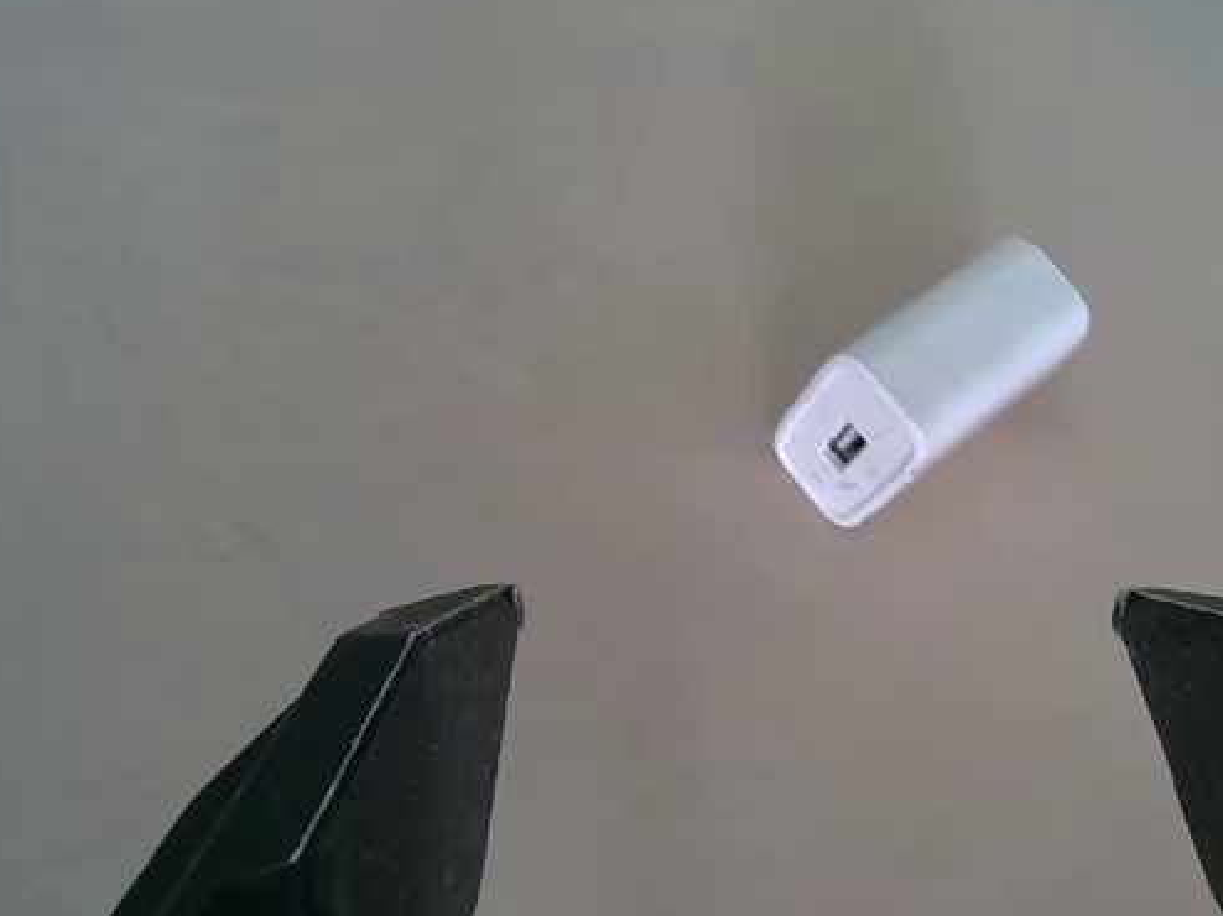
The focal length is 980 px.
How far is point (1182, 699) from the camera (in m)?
0.09
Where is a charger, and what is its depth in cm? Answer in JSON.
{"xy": [932, 380], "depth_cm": 15.3}
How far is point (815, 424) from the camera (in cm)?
16.3
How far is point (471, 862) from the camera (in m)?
0.09
